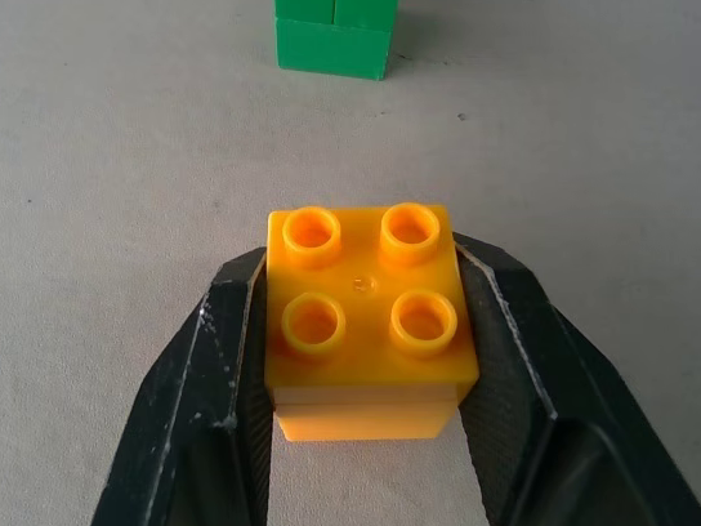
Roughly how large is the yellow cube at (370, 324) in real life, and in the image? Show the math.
True span: about 4.2 cm
Endpoints: (368, 207), (373, 438)
Span in the image = sqrt((373 - 368)^2 + (438 - 207)^2) = 231 px
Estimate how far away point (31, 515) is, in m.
0.102
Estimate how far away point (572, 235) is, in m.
0.126
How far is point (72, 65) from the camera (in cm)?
15.3
